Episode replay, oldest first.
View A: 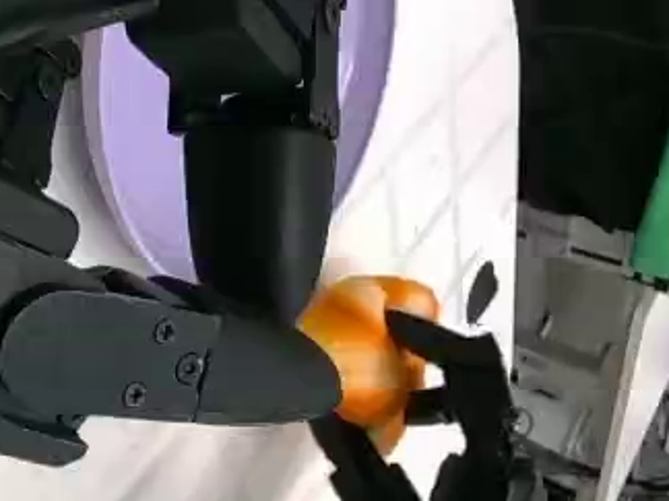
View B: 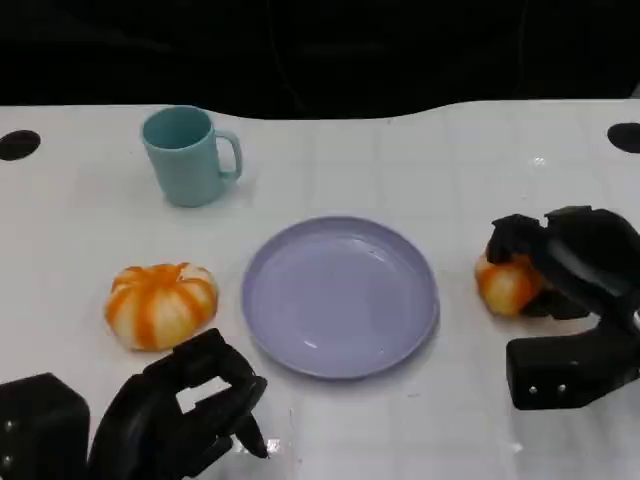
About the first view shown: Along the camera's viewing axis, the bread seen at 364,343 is 15 inches out.
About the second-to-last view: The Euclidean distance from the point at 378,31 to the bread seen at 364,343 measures 6 inches.
